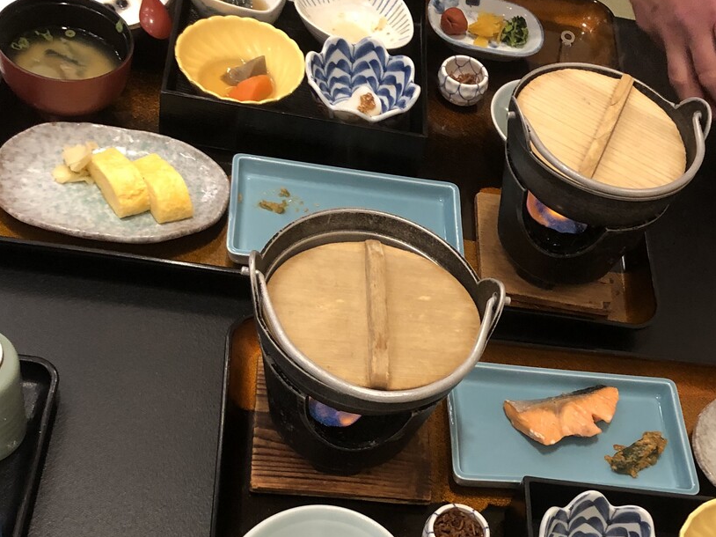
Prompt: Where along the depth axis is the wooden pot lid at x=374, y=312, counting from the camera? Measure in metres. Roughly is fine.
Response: Around 0.62 metres.

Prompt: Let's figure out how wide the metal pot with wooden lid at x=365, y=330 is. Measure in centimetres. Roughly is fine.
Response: About 16 centimetres.

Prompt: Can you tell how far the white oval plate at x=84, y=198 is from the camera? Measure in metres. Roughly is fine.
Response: 0.76 metres or so.

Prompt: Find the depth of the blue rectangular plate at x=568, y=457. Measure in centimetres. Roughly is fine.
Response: Somewhere near 75 centimetres.

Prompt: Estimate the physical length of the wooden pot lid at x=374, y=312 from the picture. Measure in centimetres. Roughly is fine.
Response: Roughly 13 centimetres at its longest.

